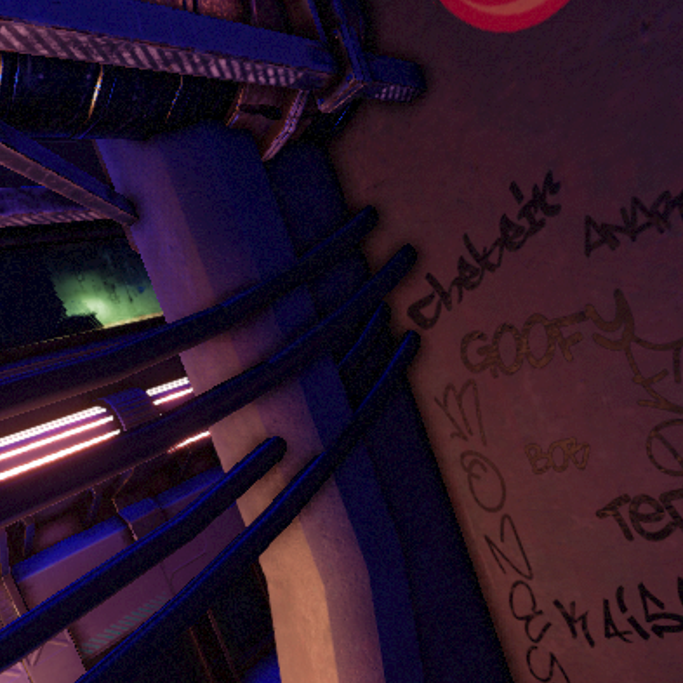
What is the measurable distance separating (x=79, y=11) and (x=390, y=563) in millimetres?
3651

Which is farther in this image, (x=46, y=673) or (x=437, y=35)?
(x=46, y=673)

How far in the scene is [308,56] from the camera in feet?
11.2

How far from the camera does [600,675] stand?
173 inches

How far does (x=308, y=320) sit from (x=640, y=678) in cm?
394

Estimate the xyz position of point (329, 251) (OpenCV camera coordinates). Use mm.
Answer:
(-80, -664, 4329)

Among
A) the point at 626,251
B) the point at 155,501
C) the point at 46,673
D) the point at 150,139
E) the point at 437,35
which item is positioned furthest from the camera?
the point at 155,501

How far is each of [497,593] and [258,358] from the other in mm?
3210

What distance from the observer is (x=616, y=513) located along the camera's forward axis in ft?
13.2

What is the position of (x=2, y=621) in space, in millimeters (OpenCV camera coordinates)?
(-3160, 2634, 5111)

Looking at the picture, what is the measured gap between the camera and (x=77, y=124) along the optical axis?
3.39m

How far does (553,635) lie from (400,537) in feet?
5.60

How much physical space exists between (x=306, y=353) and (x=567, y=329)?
1.91 meters

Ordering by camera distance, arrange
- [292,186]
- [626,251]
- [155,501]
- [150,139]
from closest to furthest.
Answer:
[626,251] → [150,139] → [292,186] → [155,501]

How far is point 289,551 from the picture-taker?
4005 millimetres

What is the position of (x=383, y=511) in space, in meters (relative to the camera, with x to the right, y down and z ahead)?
(0.32, 1.30, 4.08)

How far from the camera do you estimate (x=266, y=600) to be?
300 inches

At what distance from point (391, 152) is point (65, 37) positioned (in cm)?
269

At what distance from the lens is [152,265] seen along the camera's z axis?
4261 mm

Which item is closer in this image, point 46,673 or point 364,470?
point 364,470

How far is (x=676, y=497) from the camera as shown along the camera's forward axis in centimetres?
372

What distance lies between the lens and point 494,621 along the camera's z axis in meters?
5.03
